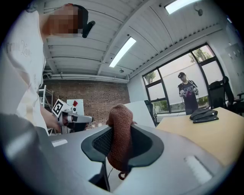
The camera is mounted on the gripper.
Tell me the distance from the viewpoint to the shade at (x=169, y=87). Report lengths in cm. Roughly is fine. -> Its depth is about 202 centimetres.
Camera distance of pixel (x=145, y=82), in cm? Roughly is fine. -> It's 301 centimetres away.
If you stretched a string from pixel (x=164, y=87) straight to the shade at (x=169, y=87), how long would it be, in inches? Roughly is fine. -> Looks like 9 inches.
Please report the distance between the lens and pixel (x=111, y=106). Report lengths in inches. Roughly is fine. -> 113 inches or so.
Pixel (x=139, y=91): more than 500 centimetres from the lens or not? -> No.
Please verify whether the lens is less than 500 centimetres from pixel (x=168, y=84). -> Yes.
